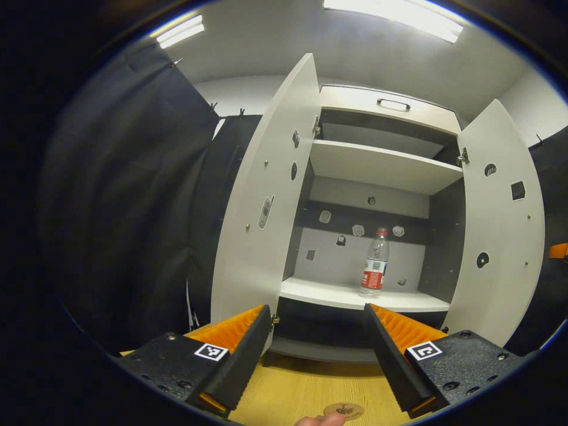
Of pixel (x=283, y=325) and pixel (x=210, y=338), the camera is closer to pixel (x=210, y=338).
Measured from the camera, pixel (x=379, y=350) is 7.7 centimeters away.
Looking through the camera, pixel (x=449, y=302) is about 30.8 centimeters away.
The distance from the camera to pixel (x=309, y=95) is 35.2 centimeters.
